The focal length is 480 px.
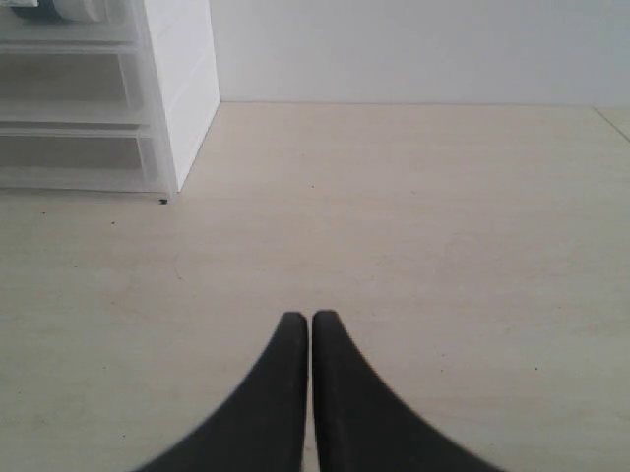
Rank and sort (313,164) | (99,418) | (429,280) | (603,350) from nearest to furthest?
(99,418) → (603,350) → (429,280) → (313,164)

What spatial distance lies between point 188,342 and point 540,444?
225 mm

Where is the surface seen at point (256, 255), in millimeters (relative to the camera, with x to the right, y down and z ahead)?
(-48, 34, 410)

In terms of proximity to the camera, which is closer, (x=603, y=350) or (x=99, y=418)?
(x=99, y=418)

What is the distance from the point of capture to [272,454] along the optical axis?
0.203ft

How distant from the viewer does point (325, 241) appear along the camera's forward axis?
42.5 cm

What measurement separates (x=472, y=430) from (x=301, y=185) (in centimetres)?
28.8

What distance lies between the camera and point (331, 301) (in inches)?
14.37

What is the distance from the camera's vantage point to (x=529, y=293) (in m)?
0.374

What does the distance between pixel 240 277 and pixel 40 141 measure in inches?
9.25

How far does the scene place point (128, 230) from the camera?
1.433 ft

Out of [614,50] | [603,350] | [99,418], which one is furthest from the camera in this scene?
[614,50]

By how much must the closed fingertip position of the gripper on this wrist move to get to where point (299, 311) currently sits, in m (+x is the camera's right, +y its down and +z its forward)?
(-0.010, 0.039, 0.236)

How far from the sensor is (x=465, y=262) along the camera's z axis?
404mm

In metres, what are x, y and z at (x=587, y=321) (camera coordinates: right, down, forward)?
(0.196, 0.076, 0.351)

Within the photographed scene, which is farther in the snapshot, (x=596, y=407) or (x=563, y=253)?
(x=563, y=253)

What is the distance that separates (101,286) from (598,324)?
1.211 ft

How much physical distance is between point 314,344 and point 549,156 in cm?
53.4

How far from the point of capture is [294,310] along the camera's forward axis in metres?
0.357

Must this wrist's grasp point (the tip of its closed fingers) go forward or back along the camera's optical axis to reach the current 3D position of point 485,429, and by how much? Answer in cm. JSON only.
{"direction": "forward", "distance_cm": 16.2}

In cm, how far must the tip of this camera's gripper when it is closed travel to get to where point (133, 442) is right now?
20.8

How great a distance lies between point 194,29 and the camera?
1.745ft

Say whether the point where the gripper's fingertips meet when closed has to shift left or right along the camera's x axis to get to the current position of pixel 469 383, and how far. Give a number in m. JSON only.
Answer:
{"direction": "right", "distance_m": 0.098}

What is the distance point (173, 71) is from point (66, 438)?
0.318 m

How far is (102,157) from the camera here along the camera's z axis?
1.503 feet

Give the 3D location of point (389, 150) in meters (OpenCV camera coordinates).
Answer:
(0.088, -0.075, 0.565)
